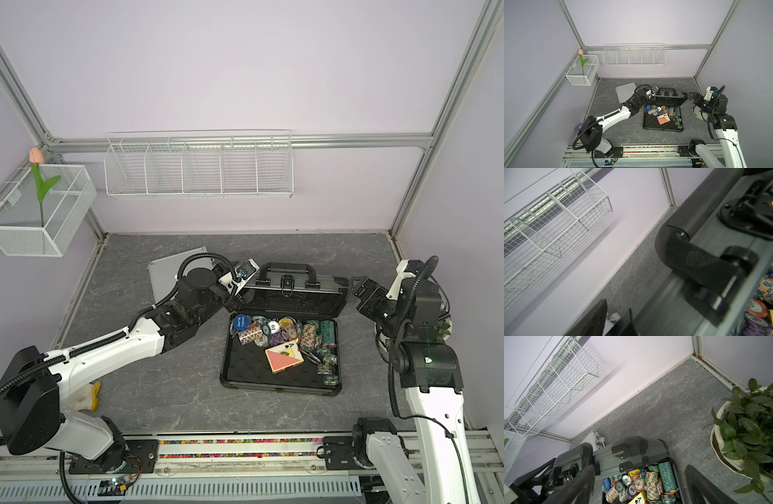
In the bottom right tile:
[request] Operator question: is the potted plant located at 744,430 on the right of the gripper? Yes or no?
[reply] Yes.
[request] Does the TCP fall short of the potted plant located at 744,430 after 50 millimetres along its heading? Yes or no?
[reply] Yes.
